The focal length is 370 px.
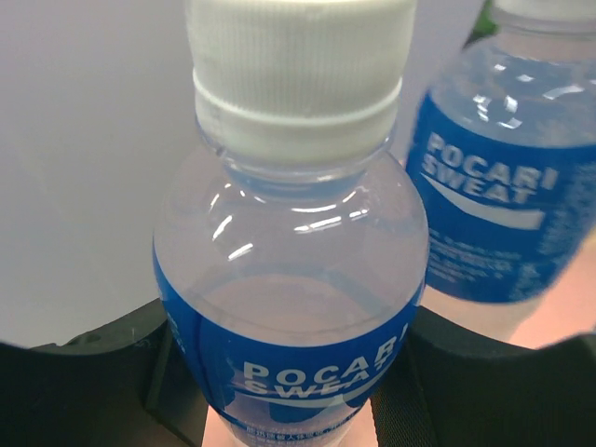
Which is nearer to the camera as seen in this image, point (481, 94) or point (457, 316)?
point (481, 94)

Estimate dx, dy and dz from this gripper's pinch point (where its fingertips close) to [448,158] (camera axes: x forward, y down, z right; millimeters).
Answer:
(-41, -38, 48)

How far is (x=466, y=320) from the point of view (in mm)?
149

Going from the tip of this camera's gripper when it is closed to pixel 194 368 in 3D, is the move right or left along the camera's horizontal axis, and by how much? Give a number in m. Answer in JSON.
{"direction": "left", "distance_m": 0.019}

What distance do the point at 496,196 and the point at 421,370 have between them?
62 mm

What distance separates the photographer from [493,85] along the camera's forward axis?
0.328ft

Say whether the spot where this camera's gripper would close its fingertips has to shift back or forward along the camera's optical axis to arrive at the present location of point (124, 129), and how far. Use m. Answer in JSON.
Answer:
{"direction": "forward", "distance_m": 0.303}

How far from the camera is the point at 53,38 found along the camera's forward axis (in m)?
0.37

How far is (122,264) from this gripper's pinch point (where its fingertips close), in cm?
51.5

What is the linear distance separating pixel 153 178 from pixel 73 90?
0.470 ft

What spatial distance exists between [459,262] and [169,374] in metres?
0.10

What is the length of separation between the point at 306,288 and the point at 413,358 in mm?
27

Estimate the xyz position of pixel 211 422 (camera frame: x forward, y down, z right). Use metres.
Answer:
(0.199, 0.107, -0.043)

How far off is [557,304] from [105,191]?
0.51 m

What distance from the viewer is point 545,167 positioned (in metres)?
0.10

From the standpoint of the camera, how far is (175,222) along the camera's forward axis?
7.1 cm

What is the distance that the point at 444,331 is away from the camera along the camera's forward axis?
0.259 feet

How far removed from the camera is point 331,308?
64 mm

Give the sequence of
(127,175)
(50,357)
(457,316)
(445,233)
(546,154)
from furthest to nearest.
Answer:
(127,175) → (457,316) → (445,233) → (546,154) → (50,357)

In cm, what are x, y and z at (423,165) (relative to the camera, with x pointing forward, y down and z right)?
(11.8, -2.0, 4.3)

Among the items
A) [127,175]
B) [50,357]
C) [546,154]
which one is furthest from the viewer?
[127,175]

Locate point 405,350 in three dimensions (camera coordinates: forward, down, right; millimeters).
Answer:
(78, 26, 25)

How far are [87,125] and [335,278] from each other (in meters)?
0.47

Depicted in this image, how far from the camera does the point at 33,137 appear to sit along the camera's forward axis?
0.42m

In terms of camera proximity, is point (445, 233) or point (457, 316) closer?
point (445, 233)

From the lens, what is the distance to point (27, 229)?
0.49 m

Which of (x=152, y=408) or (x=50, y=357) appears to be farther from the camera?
(x=152, y=408)
